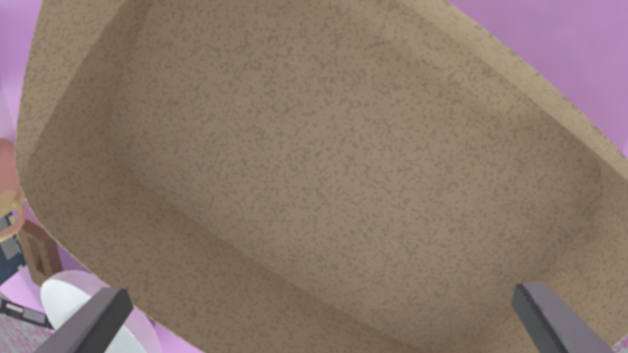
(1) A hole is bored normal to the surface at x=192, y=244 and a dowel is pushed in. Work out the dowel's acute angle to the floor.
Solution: About 0 deg
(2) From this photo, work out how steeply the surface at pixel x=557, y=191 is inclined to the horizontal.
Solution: About 0 deg
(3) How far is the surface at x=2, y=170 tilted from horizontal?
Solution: About 89 deg
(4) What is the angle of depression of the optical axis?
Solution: About 64 deg
